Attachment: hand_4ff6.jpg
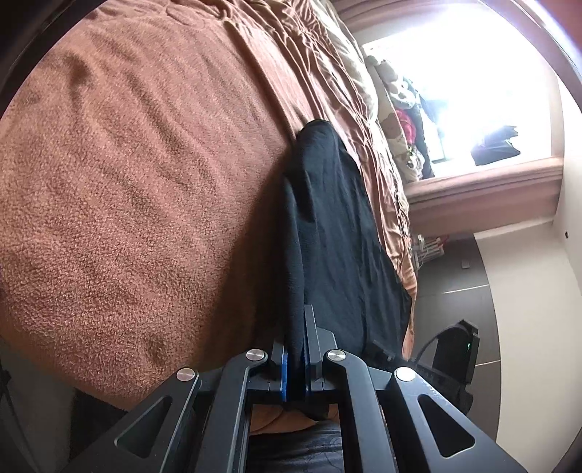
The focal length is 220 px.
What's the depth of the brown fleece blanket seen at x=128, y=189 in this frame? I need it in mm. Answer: 80
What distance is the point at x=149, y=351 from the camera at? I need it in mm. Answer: 78
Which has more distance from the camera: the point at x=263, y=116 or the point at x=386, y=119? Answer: point at x=386, y=119
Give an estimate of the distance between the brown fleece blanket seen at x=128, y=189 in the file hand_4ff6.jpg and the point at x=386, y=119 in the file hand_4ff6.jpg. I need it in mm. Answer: 1789
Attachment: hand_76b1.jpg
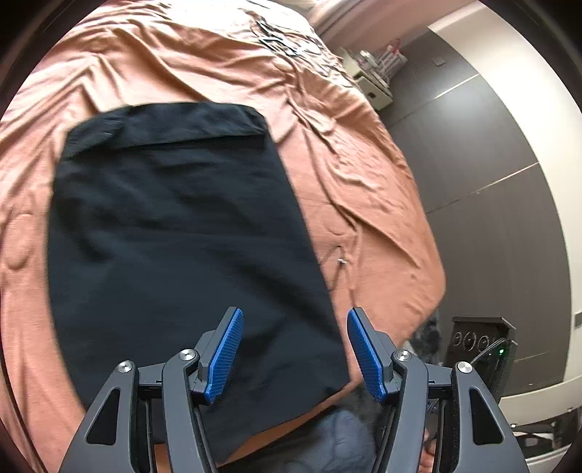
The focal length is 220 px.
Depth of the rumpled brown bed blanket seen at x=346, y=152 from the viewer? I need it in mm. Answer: 408
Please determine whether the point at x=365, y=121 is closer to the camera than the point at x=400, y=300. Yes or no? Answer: No.
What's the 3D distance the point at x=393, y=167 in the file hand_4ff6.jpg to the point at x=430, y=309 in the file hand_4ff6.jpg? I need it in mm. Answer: 1233
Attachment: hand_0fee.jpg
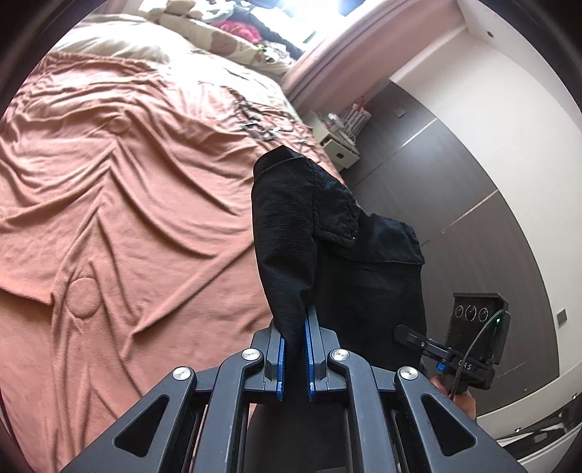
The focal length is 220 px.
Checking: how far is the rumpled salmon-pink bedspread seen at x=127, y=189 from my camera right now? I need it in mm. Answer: 281
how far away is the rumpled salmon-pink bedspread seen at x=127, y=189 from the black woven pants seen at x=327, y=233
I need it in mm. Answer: 332
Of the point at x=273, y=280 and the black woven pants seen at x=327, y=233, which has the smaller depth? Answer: point at x=273, y=280
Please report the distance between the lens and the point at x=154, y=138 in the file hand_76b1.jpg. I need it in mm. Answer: 161
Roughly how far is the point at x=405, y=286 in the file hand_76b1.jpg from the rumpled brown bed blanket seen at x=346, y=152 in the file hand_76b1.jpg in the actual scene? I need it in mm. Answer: 286
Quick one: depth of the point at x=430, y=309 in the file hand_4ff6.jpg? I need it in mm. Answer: 1638
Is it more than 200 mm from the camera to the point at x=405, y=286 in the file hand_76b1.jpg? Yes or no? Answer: Yes.
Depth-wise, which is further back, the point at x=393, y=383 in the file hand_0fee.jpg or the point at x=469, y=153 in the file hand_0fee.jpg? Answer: point at x=469, y=153 in the file hand_0fee.jpg
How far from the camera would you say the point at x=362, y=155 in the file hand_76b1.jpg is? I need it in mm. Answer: 450
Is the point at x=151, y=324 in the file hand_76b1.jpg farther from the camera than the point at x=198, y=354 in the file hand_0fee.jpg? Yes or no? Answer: No.
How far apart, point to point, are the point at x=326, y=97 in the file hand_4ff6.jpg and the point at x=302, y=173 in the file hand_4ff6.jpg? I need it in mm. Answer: 376
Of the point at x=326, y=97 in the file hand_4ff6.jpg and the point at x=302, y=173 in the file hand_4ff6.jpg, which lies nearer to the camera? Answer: point at x=302, y=173 in the file hand_4ff6.jpg
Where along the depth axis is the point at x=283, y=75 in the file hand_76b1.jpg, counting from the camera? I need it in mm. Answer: 351
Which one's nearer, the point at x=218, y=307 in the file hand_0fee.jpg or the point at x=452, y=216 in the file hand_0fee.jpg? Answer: point at x=218, y=307 in the file hand_0fee.jpg
